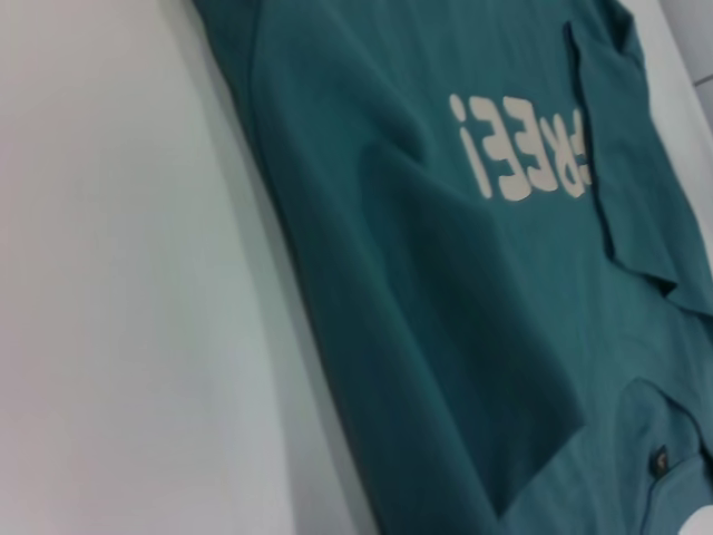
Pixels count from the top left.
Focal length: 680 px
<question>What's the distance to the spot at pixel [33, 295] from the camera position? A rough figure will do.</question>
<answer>approximately 14 centimetres</answer>
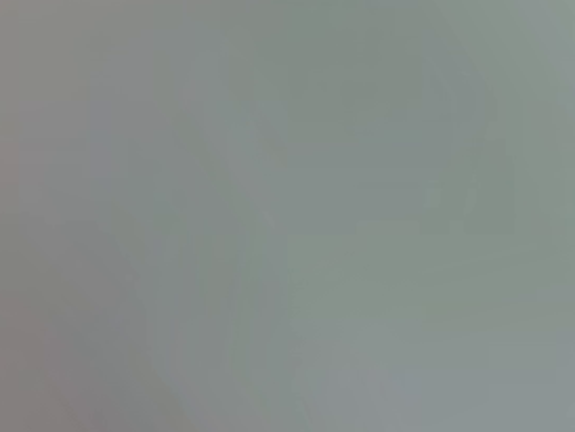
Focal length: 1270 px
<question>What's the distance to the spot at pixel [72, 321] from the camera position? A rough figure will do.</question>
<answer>approximately 27 centimetres</answer>
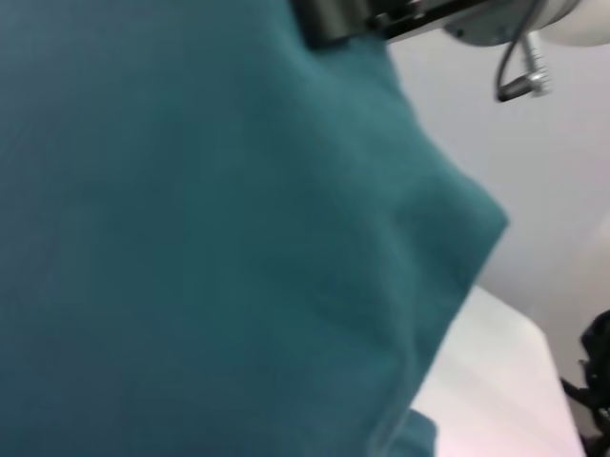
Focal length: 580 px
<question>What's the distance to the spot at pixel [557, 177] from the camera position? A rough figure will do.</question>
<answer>approximately 69 centimetres</answer>
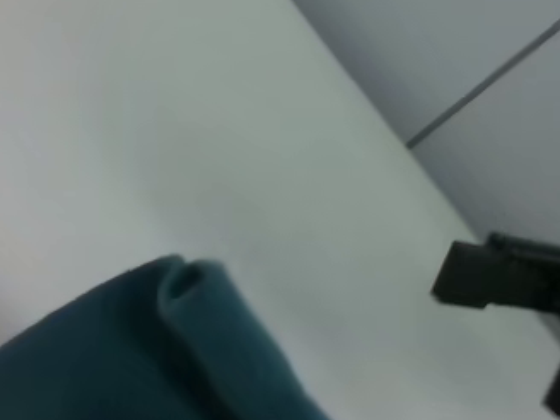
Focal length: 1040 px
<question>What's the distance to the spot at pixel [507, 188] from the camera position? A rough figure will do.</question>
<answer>approximately 74 centimetres</answer>
